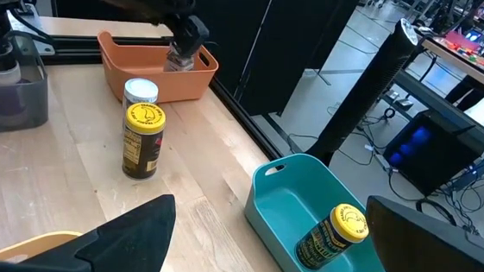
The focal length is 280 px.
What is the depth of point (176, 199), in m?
0.410
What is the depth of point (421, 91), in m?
2.198
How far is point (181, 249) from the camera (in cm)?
36.2
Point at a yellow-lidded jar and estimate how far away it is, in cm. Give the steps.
Position in the image: (333, 233)
Edges: (320, 221), (341, 253)
Span in pixels = √((341 − 320)² + (253 − 221)²) = 38 px
True span ≈ 4.7 cm
Depth = focal length × true span ÷ span in pixels = 280 × 4.7 ÷ 38 = 34.6 cm
